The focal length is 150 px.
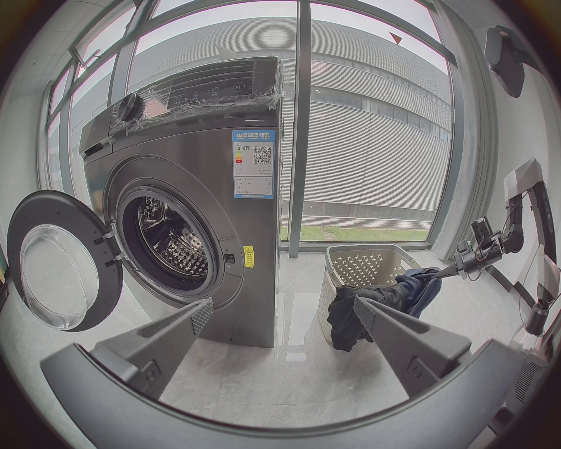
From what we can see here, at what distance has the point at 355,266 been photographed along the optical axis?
0.627 m

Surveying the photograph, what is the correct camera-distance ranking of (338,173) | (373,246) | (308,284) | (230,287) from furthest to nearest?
(338,173)
(308,284)
(373,246)
(230,287)

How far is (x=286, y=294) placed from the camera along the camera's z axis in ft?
2.550

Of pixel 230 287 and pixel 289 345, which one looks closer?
pixel 230 287

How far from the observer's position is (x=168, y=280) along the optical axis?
0.399m

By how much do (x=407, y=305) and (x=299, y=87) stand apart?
3.548 feet

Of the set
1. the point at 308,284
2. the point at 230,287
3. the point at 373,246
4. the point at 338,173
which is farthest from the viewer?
the point at 338,173

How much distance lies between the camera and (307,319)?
2.084 ft

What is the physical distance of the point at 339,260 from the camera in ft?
1.982

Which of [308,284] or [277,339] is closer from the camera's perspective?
[277,339]

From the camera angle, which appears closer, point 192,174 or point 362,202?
point 192,174

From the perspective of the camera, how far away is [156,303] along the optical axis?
421mm

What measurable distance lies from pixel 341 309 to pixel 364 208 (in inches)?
37.14

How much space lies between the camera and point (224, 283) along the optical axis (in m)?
0.346

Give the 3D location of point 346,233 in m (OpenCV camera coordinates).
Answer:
(0.543, 0.082, 1.183)

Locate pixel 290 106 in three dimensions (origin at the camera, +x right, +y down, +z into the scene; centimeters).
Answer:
(6.4, -68.5, 74.8)

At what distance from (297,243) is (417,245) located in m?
1.239

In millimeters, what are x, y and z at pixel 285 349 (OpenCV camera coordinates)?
(23, 507, 501)

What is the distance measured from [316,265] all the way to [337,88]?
1.198 metres

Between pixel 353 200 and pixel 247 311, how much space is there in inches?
40.33

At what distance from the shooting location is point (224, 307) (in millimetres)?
381

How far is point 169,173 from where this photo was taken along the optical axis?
0.783 feet

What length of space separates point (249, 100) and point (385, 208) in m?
1.292
